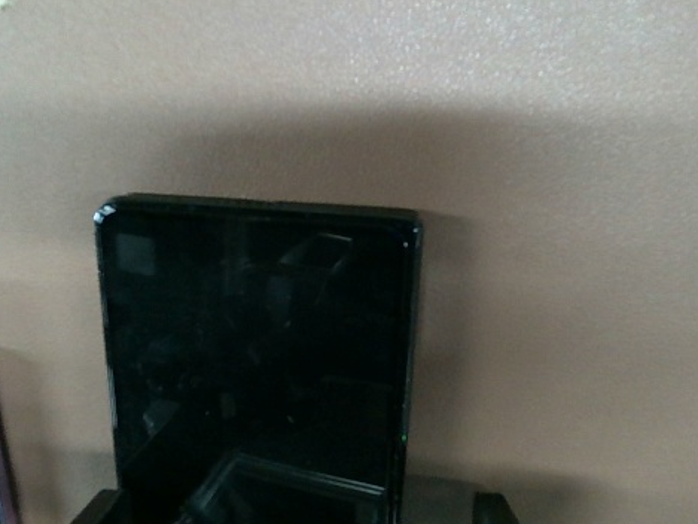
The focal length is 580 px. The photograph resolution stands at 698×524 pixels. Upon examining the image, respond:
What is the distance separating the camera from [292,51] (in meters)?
0.118

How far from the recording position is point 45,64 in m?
0.125

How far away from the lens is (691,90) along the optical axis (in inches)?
4.41

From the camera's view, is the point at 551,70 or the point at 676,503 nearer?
the point at 551,70

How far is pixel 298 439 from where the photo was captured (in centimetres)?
12.9

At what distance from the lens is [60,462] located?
0.504 feet

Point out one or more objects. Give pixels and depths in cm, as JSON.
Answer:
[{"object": "long black phone", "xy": [253, 369], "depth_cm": 12.6}]

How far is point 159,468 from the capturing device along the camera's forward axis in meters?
0.137

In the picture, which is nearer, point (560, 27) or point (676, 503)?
point (560, 27)

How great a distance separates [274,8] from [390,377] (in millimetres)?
79

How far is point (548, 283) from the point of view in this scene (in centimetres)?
12.5

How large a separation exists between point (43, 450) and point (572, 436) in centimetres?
13.7

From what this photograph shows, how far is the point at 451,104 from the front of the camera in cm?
11.8

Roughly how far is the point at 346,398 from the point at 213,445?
3.5cm

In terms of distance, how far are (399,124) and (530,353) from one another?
0.192ft

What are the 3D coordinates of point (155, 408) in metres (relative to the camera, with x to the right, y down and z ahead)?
(-0.045, 0.034, 0.132)

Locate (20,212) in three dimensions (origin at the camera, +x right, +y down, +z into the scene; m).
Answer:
(-0.078, -0.012, 0.135)
